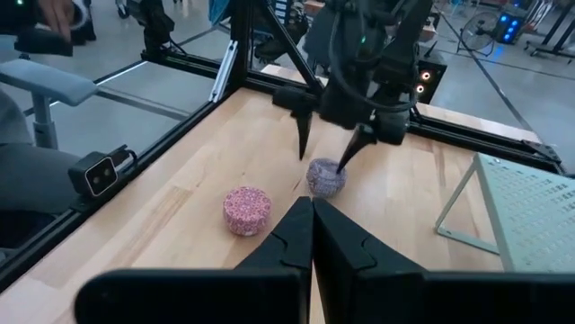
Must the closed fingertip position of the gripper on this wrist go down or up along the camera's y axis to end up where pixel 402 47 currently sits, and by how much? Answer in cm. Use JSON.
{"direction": "up", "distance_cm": 15.2}

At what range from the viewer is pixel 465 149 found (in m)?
0.642

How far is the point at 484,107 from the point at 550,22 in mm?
3115

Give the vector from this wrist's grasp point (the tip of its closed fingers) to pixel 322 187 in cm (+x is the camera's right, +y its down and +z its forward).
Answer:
(4.5, 2.4, 34.2)

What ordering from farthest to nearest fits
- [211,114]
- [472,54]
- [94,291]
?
[472,54] > [211,114] > [94,291]

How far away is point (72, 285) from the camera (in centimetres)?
30.8

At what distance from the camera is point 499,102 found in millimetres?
3011

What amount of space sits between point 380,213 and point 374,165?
0.407ft

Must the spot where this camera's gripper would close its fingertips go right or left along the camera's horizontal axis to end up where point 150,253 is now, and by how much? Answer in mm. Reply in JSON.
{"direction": "left", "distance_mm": 174}

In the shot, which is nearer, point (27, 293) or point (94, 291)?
point (94, 291)

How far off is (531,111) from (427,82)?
141.5 centimetres

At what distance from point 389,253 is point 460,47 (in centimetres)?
519.8

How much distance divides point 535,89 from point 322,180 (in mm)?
4302

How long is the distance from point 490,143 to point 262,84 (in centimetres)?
54.8

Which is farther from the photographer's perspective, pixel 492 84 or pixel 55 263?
pixel 492 84

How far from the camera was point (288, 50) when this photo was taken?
0.644m

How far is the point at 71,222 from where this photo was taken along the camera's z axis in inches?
14.21

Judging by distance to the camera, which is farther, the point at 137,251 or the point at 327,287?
the point at 137,251

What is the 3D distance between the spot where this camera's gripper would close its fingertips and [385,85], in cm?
30.9

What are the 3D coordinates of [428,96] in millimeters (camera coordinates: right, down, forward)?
(1235, -552, 2520)

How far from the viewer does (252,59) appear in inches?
29.32

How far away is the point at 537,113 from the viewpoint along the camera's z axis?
2.917 metres

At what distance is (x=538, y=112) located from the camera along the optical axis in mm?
2941

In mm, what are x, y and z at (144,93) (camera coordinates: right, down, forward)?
(-1072, -507, 2190)

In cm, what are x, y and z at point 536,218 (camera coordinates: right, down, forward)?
(25.2, 5.8, 29.0)

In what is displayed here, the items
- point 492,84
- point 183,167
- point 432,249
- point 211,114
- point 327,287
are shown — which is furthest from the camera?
point 492,84

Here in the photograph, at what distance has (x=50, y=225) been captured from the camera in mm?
354
